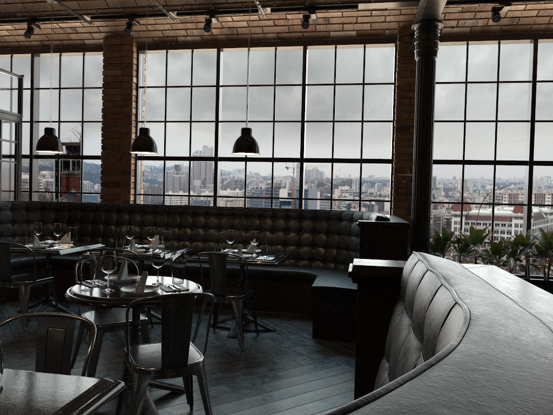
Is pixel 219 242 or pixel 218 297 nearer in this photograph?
pixel 218 297

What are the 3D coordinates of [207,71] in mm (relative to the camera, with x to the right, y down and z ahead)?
(-998, -1961, 6887)

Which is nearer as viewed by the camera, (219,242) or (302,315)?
(219,242)

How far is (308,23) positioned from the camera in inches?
211

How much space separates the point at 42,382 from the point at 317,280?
11.8 feet

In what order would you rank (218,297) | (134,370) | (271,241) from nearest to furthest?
(134,370), (218,297), (271,241)

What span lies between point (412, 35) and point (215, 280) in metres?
4.13

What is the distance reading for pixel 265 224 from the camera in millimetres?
6166

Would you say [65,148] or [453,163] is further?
[65,148]

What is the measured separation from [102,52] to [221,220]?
3083mm

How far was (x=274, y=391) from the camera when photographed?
3.34 metres

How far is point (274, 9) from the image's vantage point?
544cm

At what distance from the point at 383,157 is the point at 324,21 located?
195 cm

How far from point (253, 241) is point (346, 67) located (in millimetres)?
3086

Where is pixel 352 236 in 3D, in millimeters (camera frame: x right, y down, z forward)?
(902, 348, 5656)

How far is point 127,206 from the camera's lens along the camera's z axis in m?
6.54

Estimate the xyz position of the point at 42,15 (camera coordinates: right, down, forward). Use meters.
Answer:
(-2.86, -2.35, 5.87)

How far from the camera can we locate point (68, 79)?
727cm

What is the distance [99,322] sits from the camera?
130 inches

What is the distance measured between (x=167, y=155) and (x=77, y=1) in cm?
228

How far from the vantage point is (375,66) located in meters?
6.48

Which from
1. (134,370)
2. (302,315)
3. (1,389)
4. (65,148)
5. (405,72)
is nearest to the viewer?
(1,389)

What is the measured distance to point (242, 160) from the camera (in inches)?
268
